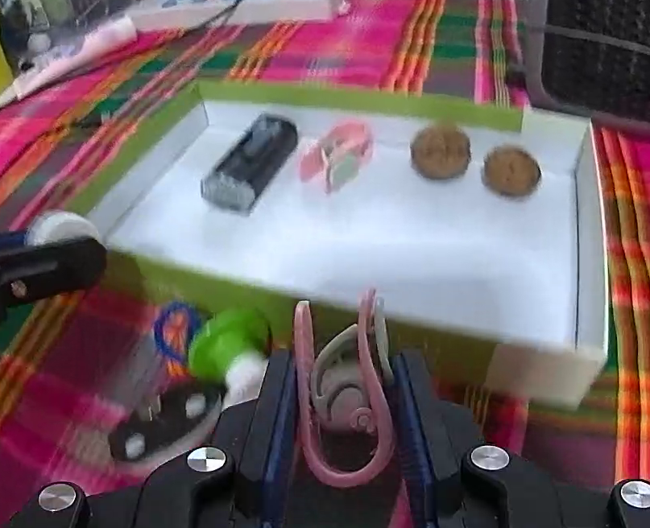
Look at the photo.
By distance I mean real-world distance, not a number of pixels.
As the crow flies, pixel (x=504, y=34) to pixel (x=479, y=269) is 293 millimeters.
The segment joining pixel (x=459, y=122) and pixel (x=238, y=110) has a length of 138 millimeters.
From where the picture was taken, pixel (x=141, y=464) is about 146 millimeters away.
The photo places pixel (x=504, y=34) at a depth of 393 millimeters.
